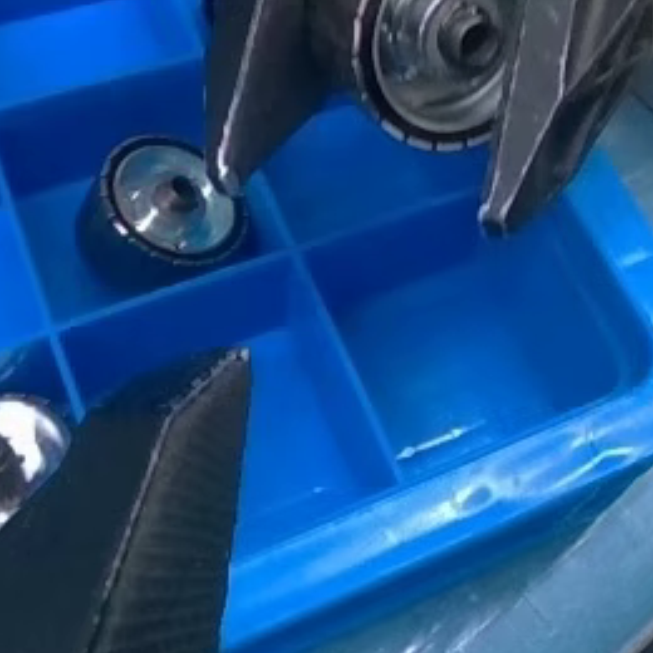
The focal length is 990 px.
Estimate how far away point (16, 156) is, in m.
0.22
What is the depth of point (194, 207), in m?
0.21
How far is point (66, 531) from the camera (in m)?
0.07
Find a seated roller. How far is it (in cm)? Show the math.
Position in the image: (159, 204)
Opposite edges: (104, 165), (198, 269)
Size in pixels = √((198 - 104)² + (269 - 165)²) = 140 px
True size ≈ 3.1 cm
Distance = focal length · true size / size in pixels = 990 · 3.1 / 140 = 21.9 cm
